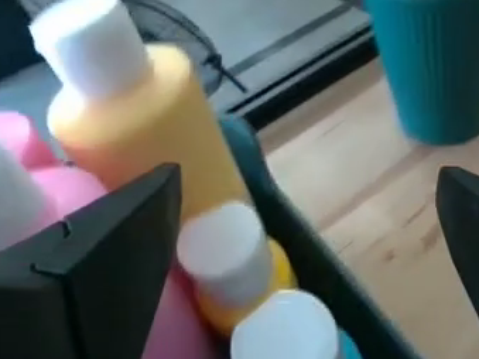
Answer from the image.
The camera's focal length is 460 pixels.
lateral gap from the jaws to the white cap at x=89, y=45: 0.06 meters to the left
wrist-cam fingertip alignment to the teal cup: 0.07 meters to the right / 0.03 meters up
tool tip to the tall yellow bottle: 0.06 meters
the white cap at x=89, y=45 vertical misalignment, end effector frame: 0.03 meters up
